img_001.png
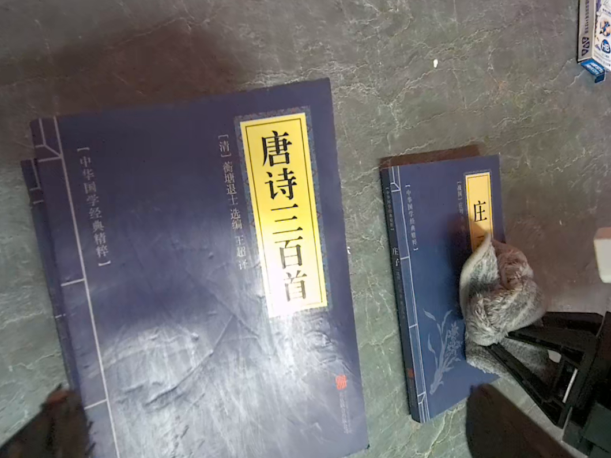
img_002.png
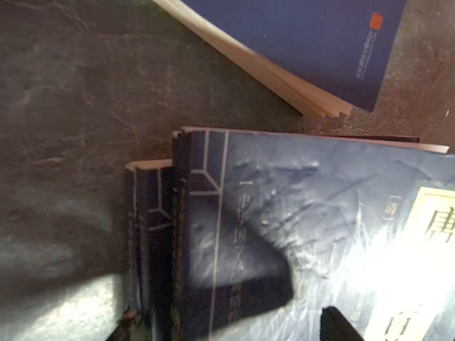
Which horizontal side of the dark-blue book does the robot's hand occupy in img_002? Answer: Left.
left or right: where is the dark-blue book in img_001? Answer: Left.
